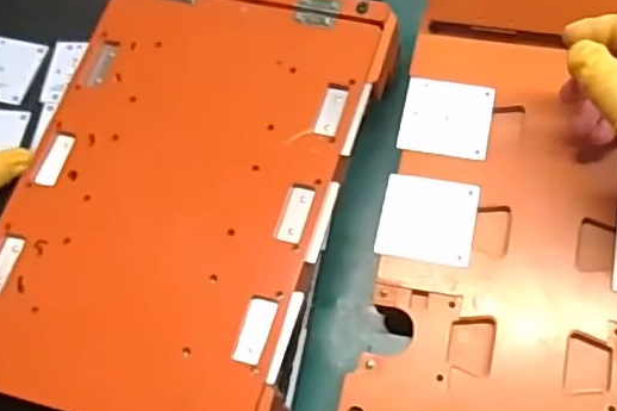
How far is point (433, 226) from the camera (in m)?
0.354
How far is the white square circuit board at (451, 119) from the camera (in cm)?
37.7
